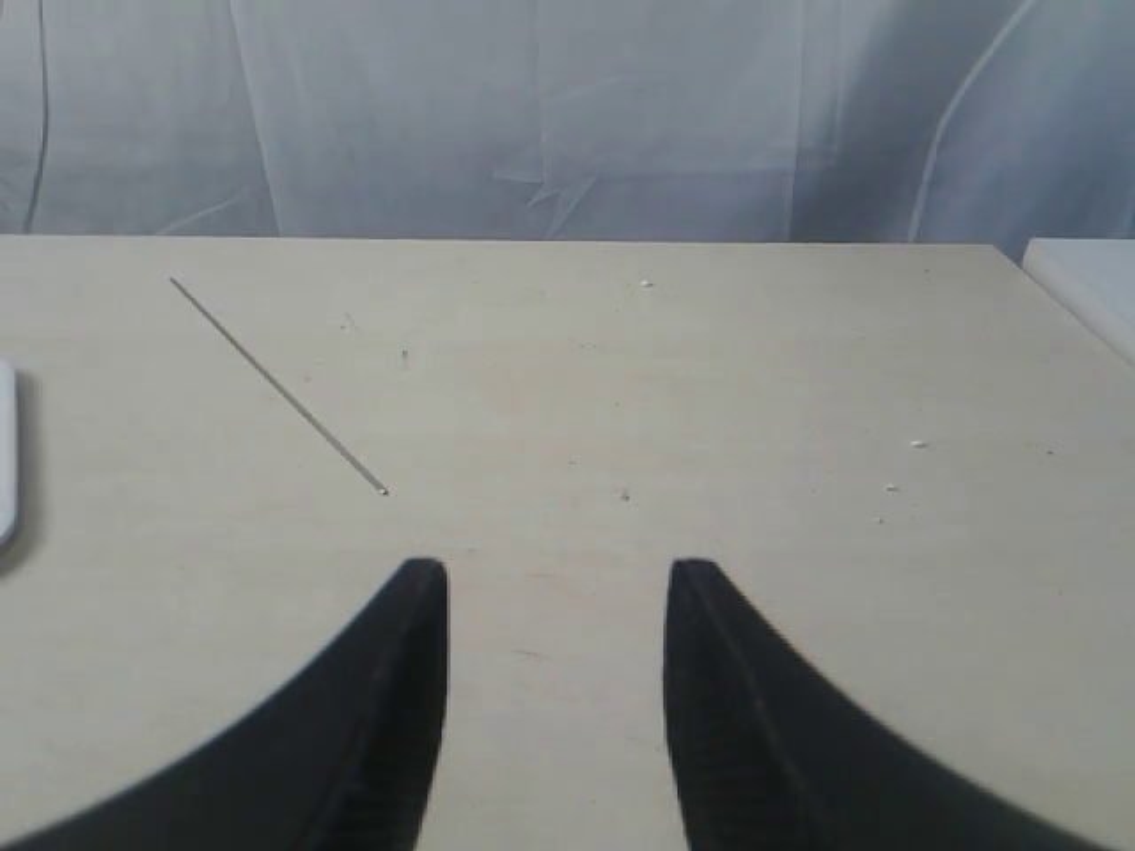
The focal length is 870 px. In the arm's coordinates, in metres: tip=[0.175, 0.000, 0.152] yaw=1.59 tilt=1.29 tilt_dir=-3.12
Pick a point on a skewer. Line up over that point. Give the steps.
Skewer: at (277, 383)
Spot straight below the gripper: below the image
Offset right in the image ≈ -0.158 m
Offset up in the image ≈ 0.324 m
Image right, in the arm's axes = (cos(yaw), sin(yaw)) = (cos(1.59), sin(1.59)) = (-0.019, 1.000)
Image up, in the arm's axes = (-sin(yaw), cos(yaw)) = (-1.000, -0.019)
Move = offset right · image right + offset up · image up = -0.158 · (-0.019, 1.000) + 0.324 · (-1.000, -0.019) = (-0.321, -0.164) m
Goal = tip + move = (0.175, 0.000) + (-0.321, -0.164) = (-0.146, -0.164) m
Distance to move = √((-0.321)² + (-0.164)²) = 0.360 m
Lined up before the move (within 0.02 m)? 0.360 ≥ 0.02, so no
